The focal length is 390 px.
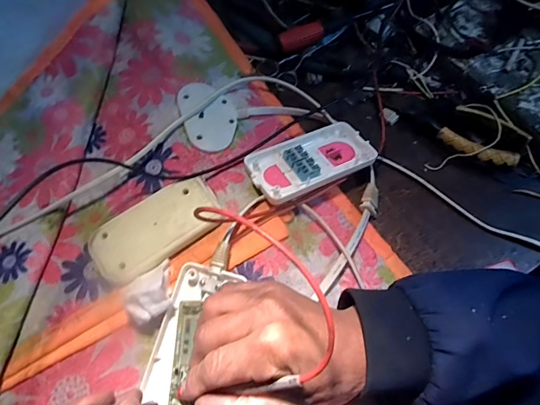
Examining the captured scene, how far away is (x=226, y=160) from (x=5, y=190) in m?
0.204

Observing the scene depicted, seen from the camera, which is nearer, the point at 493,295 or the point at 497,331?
the point at 497,331

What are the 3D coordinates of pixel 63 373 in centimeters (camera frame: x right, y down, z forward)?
(-16.3, 13.5, 31.0)

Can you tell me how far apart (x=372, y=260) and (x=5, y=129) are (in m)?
0.380

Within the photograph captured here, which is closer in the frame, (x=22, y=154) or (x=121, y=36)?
(x=22, y=154)

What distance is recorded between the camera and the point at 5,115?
1.296 feet

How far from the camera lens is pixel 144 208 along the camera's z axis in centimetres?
35.0

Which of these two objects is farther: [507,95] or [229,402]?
[507,95]

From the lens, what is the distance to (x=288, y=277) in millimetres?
343

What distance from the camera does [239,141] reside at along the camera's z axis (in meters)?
0.394

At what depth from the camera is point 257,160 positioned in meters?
0.376

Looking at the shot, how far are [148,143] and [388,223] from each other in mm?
249

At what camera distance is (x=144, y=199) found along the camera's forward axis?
35.8 cm

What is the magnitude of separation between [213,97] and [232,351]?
0.846ft

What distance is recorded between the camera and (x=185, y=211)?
0.348 meters

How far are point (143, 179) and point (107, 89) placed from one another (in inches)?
4.80

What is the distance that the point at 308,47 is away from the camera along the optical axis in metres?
0.452

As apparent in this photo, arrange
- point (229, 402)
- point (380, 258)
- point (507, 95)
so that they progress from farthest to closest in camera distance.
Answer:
point (507, 95)
point (380, 258)
point (229, 402)

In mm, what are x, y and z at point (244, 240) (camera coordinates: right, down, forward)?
(-23, 34, 354)

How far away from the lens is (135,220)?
34.5 centimetres

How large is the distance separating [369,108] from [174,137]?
0.219 meters

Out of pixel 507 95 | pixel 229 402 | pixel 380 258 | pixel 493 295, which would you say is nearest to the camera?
pixel 229 402

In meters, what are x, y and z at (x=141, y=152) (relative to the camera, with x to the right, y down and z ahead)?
(-0.126, -0.049, 0.384)
